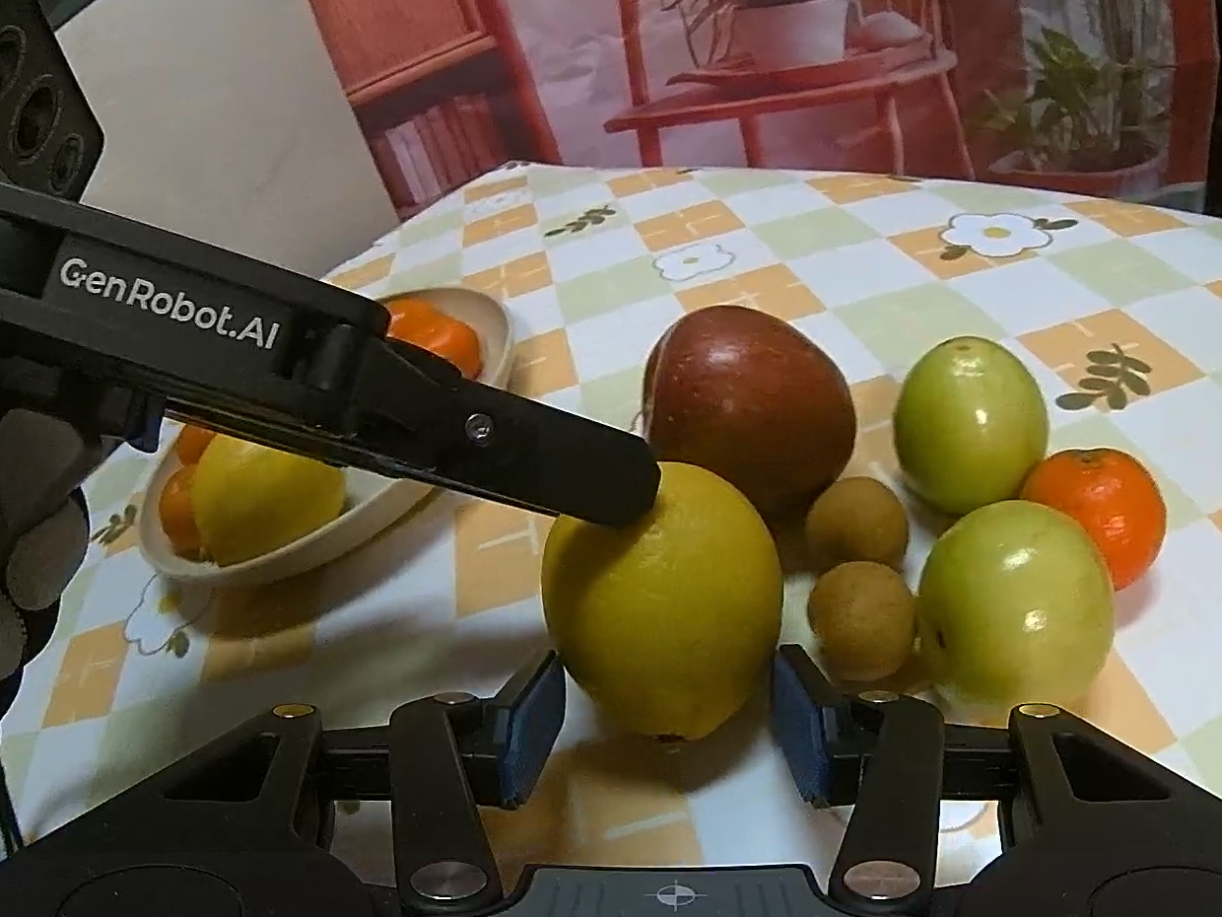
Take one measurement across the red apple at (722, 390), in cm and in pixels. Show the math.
Real size ≈ 6.1 cm
Edges: (652, 352), (849, 458)
Apparent size = √((849 − 652)² + (458 − 352)²) = 224 px
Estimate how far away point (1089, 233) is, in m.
0.305
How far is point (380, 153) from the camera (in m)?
0.746
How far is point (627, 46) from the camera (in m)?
0.726
